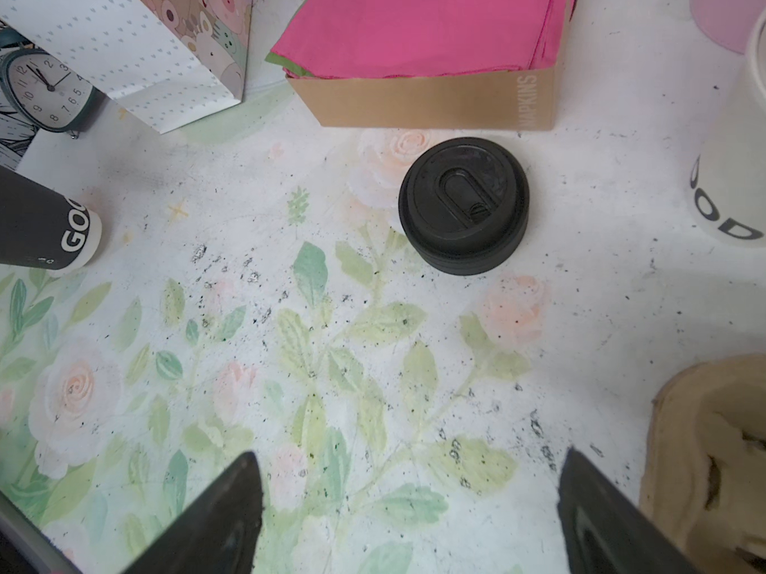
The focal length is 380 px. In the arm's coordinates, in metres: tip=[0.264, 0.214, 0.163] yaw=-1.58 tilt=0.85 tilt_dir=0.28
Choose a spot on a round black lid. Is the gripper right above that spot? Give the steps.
Round black lid: pixel (463, 198)
Where the gripper would land: (489, 425)
Offset right in the image ≈ -0.005 m
Offset up in the image ≈ 0.131 m
Image right, in the arm's axes = (cos(yaw), sin(yaw)) = (cos(-1.58), sin(-1.58)) = (-0.009, -1.000)
Image up, in the arm's axes = (-sin(yaw), cos(yaw)) = (1.000, -0.009)
Move = offset right * image right + offset up * image up = -0.005 * (-0.009, -1.000) + 0.131 * (1.000, -0.009) = (0.131, 0.004) m
New position = tip + move = (0.264, 0.214) + (0.131, 0.004) = (0.395, 0.218) m
Distance to move = sqrt(0.131^2 + 0.004^2) = 0.131 m
Lined up (within 0.02 m)? 0.131 >= 0.02, so no
